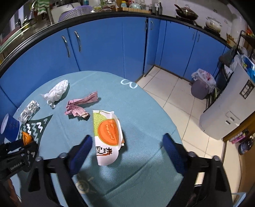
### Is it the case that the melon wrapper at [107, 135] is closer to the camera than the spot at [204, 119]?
yes

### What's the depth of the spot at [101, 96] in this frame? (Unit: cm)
around 19.9 centimeters

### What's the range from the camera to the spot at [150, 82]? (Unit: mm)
around 1125 millimeters

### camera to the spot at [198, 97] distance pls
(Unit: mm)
around 970 millimeters

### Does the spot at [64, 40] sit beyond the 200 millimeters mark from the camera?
yes

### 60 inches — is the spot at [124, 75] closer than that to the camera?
yes

